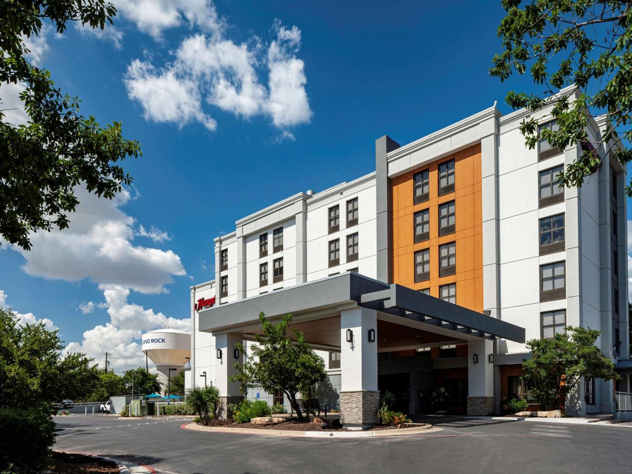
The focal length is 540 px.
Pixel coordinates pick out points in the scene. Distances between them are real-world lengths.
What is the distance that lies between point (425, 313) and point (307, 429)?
7.15m

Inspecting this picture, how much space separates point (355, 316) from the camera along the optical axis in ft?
73.7

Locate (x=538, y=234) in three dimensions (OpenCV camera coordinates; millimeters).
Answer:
(13938, -134, 33514)

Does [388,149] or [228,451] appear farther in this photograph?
[388,149]

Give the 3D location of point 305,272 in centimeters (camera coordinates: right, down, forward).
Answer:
(-92, 322, 4836)

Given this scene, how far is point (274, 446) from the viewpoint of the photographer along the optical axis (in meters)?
16.8

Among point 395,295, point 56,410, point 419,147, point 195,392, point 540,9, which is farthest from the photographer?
point 419,147

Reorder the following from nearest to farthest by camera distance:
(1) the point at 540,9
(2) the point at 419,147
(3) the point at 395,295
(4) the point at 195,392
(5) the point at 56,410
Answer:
(1) the point at 540,9, (5) the point at 56,410, (3) the point at 395,295, (4) the point at 195,392, (2) the point at 419,147

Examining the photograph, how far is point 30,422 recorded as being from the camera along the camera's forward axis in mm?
9765

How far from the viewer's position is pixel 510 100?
486 inches

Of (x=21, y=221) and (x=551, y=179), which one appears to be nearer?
(x=21, y=221)

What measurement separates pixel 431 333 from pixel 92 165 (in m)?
23.0

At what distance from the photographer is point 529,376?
1179 inches

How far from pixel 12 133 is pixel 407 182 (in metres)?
33.5

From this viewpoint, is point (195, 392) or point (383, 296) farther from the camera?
point (195, 392)

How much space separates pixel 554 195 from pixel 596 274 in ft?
22.4

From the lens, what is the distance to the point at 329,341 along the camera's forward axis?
36271 mm

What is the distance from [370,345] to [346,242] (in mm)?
23151

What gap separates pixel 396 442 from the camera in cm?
1692

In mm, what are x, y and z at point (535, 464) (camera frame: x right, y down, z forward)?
(5041, 5237, 12340)

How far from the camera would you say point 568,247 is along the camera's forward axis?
3190cm

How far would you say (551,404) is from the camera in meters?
29.7

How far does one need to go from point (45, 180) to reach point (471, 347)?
26185 millimetres
